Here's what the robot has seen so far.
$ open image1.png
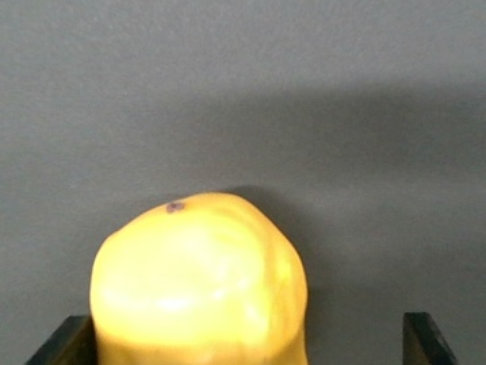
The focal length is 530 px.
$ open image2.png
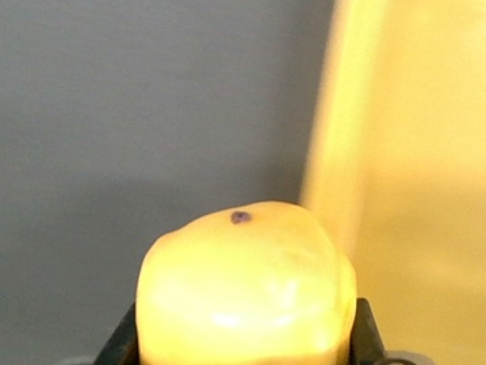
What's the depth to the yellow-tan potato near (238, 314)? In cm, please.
Approx. 12.0 centimetres

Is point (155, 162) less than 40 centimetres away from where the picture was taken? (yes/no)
Yes

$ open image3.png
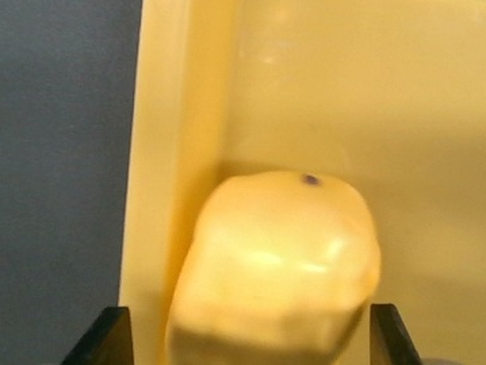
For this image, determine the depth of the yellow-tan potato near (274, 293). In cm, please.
Approx. 15.6 centimetres

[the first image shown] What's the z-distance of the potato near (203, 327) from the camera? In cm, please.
Approx. 13.6 centimetres

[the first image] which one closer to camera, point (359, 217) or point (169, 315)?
Point (169, 315)

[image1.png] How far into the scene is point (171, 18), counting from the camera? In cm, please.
Approx. 15.1 centimetres

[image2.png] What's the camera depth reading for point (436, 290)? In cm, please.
Approx. 24.2 centimetres

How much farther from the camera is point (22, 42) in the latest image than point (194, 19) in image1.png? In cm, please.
3.5 centimetres

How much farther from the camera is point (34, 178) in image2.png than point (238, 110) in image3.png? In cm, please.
6.2 centimetres

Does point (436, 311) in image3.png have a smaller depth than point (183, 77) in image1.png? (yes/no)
No

